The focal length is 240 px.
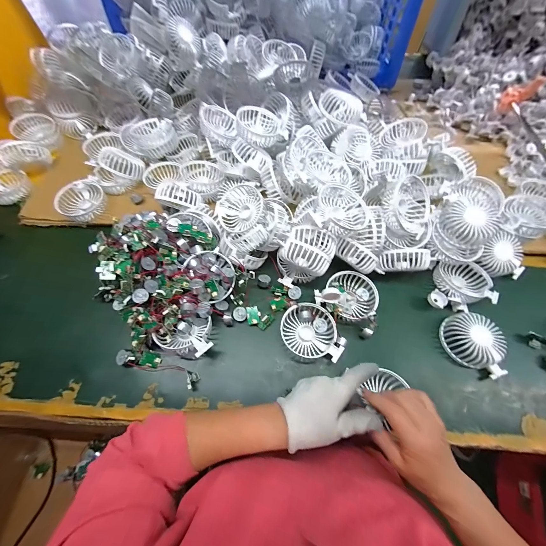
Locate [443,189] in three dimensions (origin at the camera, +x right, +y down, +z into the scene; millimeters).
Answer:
(326, -160, 464)

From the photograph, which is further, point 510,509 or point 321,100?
point 510,509

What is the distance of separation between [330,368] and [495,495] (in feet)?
3.440

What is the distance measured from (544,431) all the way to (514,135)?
2.305 feet

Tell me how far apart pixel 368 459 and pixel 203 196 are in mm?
540

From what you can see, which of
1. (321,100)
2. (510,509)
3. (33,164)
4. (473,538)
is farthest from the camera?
(510,509)

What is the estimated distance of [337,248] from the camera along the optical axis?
41.9cm

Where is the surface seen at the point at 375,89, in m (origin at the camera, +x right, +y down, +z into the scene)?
(0.304, -0.545, 0.718)

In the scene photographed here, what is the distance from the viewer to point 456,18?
0.646 metres

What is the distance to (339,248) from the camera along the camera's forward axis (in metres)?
0.418

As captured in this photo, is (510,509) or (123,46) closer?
(123,46)

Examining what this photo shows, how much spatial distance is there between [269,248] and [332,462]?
0.333m

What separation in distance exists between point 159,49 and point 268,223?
0.646m

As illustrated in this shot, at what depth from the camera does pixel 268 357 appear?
0.401 m

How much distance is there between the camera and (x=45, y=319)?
47.4 centimetres

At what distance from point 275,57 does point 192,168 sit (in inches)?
15.76

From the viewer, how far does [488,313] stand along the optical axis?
536 millimetres

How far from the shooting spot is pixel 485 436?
34.1cm

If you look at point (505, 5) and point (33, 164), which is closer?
point (33, 164)

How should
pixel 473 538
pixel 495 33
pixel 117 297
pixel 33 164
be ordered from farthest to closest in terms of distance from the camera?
pixel 495 33
pixel 33 164
pixel 117 297
pixel 473 538

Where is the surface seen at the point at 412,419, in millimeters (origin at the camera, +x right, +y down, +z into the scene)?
(157, 165, 272)

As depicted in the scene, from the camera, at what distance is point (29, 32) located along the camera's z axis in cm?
65.4
